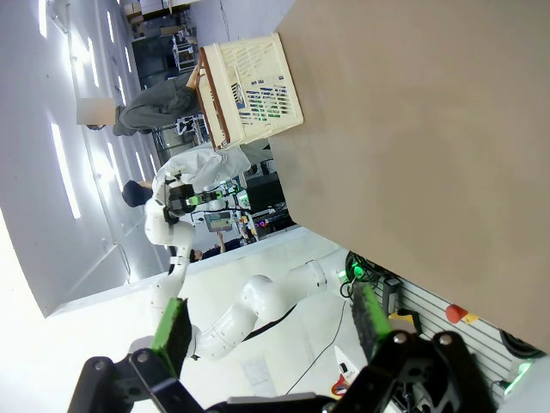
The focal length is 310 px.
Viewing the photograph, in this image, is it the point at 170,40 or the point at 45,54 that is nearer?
the point at 45,54

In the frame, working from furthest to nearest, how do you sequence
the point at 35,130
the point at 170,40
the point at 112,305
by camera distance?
the point at 170,40, the point at 35,130, the point at 112,305

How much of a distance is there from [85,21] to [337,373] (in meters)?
6.118

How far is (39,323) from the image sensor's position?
118.9 centimetres

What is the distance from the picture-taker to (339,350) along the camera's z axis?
1.203m

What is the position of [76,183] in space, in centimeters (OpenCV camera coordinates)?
(-233.5, -34.3, 309.9)

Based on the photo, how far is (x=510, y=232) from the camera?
28.4 cm

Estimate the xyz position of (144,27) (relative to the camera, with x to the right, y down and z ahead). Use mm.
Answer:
(-3008, -4272, 5753)

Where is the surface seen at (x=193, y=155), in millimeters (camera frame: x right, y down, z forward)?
(-542, -382, 1977)

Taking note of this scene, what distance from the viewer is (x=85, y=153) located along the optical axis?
3514 mm

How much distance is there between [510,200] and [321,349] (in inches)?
49.13

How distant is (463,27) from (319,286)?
87.9 cm

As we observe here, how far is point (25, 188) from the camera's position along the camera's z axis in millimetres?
2088

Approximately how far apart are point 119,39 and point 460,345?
736.5 cm

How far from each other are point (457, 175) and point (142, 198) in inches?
75.74

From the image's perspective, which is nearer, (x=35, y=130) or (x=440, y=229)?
(x=440, y=229)

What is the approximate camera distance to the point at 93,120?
167.1 centimetres

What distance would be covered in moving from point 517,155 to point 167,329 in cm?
34.2

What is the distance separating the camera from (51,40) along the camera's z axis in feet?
9.226

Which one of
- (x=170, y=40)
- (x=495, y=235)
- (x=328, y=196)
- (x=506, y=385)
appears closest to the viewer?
(x=495, y=235)

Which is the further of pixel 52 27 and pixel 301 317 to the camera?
pixel 52 27

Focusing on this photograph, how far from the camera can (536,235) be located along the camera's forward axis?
24.5 cm

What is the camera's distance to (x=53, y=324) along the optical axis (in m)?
1.193
